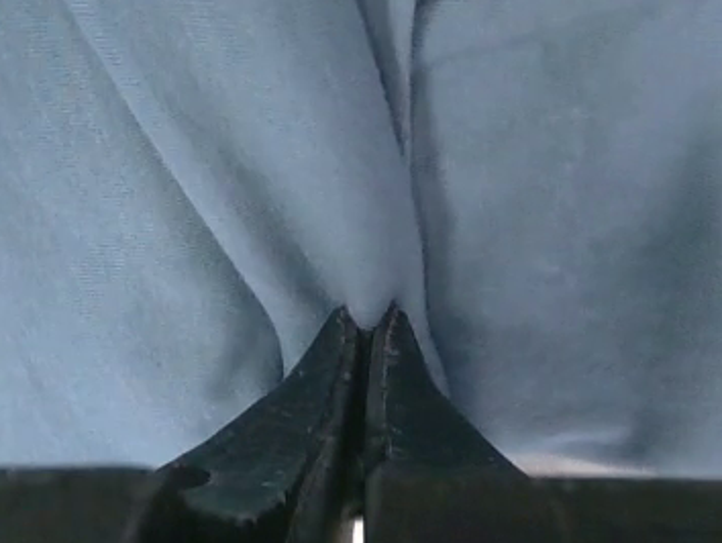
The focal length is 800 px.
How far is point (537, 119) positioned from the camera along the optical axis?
0.132m

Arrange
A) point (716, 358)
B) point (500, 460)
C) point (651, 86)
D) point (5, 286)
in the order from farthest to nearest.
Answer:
point (5, 286) → point (716, 358) → point (651, 86) → point (500, 460)

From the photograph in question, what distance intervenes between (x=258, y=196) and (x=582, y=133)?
0.187 ft

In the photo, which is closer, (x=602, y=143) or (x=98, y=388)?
(x=602, y=143)

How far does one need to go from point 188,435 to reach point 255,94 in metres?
0.087

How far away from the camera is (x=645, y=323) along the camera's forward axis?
147 mm

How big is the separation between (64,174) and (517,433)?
0.339 ft

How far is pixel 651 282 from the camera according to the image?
5.63 inches

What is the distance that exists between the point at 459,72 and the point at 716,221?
5.1 cm

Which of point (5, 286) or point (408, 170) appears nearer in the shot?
point (408, 170)

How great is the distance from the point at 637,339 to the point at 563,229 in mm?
27

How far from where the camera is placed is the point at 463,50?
5.07 inches

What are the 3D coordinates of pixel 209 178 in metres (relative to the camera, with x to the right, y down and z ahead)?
(-0.027, -0.017, 0.144)

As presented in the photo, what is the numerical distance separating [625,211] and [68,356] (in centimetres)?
12.2

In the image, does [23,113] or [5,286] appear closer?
[23,113]

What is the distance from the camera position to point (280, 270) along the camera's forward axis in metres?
0.148

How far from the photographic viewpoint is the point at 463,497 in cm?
3.4

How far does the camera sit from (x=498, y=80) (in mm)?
131

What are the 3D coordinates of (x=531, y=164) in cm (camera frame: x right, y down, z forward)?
(2.9, -1.9, 13.7)

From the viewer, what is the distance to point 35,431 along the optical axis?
19.4 cm

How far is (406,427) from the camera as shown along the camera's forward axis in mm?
91

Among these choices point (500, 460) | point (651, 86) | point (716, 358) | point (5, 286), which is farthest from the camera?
point (5, 286)

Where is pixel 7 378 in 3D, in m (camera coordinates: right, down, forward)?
(-0.080, 0.024, 0.187)
